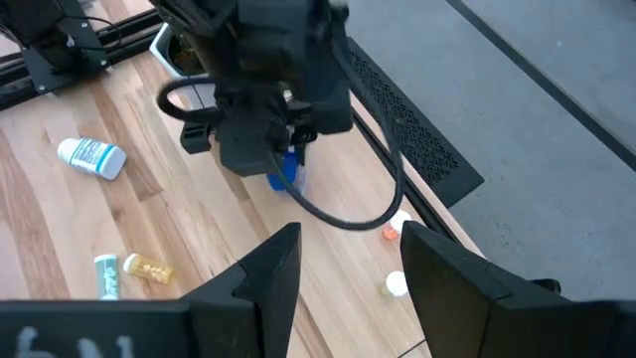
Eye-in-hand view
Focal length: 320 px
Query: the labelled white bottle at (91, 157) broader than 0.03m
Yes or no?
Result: yes
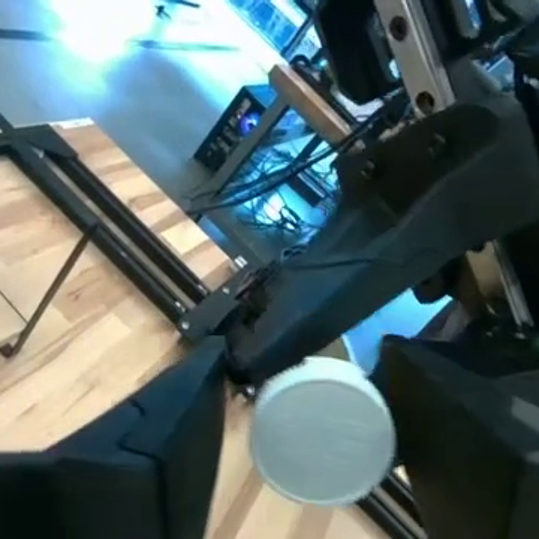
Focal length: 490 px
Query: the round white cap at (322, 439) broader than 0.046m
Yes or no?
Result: no
